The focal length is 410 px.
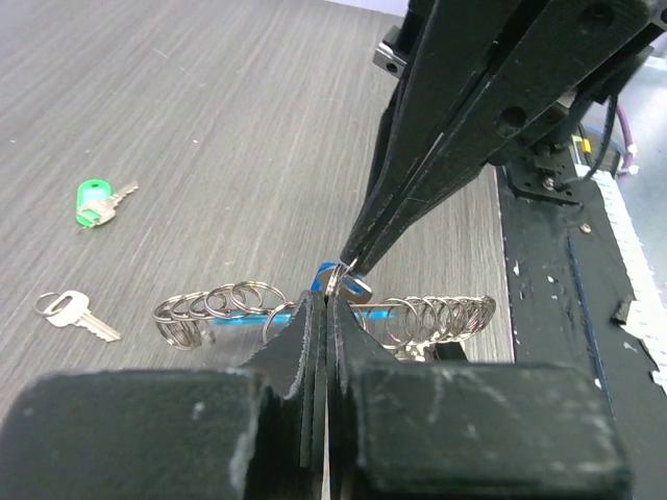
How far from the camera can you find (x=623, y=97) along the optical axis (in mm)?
530

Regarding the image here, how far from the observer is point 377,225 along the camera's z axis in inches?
6.09

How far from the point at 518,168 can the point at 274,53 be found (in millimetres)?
311

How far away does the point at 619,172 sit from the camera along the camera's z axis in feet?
1.407

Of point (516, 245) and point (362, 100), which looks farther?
point (362, 100)

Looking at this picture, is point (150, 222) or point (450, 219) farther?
point (450, 219)

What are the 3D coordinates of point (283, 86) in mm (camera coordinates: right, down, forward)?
(-55, -182, 449)

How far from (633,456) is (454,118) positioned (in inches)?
9.90

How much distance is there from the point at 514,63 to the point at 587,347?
0.256 meters

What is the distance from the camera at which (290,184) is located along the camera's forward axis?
0.358 m

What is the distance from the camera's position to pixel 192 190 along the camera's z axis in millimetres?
340

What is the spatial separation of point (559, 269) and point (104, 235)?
35.9 cm

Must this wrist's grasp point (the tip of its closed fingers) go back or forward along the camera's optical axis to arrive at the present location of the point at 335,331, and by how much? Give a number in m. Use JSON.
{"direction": "back", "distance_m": 0.046}

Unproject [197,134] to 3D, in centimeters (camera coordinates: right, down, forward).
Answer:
(-12.8, -11.0, 38.3)

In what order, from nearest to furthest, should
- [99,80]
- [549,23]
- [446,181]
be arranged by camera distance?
[549,23] < [446,181] < [99,80]

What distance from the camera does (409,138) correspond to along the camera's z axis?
0.138 metres

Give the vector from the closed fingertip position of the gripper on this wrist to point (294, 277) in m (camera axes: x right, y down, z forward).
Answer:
(-0.026, 0.000, 0.151)

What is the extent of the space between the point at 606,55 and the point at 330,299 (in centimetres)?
10.2

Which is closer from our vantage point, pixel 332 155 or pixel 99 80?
pixel 332 155

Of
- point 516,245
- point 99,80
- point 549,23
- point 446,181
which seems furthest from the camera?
point 99,80

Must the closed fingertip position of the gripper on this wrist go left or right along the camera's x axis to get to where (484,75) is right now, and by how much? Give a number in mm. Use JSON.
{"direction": "right", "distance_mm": 48}

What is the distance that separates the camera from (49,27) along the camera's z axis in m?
0.463

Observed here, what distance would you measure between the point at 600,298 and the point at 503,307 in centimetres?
8.5

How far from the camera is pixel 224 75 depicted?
449 millimetres

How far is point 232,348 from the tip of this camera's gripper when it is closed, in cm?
13.6

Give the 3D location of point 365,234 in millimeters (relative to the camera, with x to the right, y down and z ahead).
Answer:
(12, -7, 157)

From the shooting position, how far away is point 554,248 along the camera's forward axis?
0.351m
